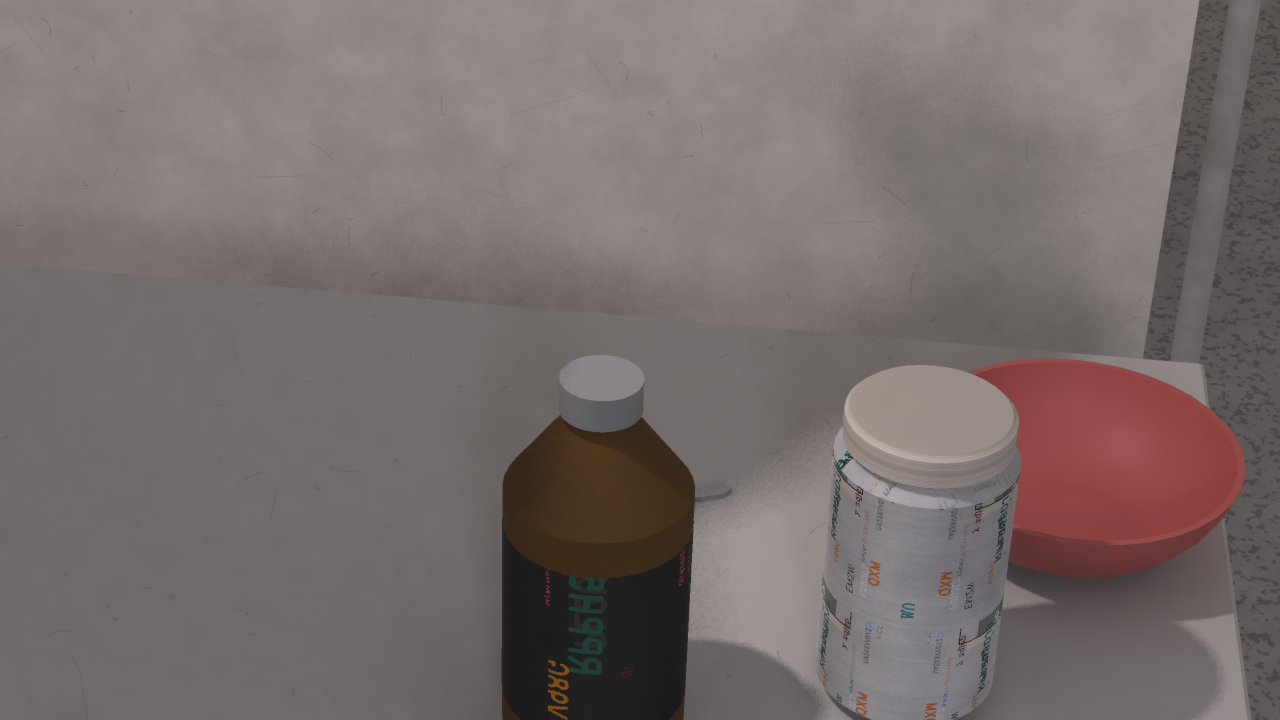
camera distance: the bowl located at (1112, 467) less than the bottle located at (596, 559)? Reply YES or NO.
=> NO
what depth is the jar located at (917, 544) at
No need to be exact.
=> 37 inches
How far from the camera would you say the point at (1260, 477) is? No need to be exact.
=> 96 inches
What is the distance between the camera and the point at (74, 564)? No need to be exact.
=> 42 inches
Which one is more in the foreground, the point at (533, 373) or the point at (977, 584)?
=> the point at (977, 584)
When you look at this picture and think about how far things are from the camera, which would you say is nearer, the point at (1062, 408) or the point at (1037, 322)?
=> the point at (1062, 408)
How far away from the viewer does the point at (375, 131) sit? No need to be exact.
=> 61 inches
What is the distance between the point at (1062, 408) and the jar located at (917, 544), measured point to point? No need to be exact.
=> 9 inches
